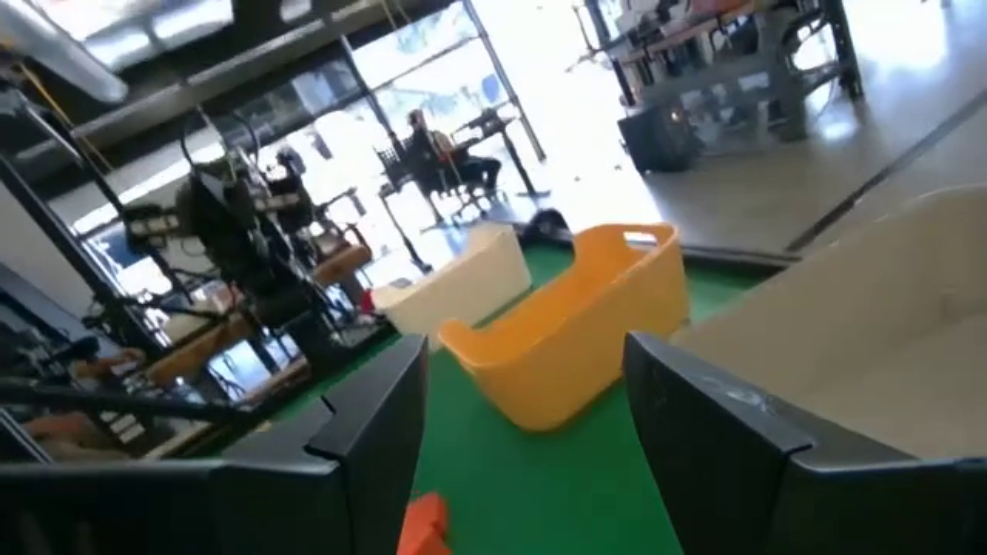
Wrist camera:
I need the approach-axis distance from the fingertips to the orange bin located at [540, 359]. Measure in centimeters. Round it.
21 centimeters
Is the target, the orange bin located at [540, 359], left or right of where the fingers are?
right
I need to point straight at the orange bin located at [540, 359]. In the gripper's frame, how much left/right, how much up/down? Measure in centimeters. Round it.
2 centimeters to the right; 12 centimeters down
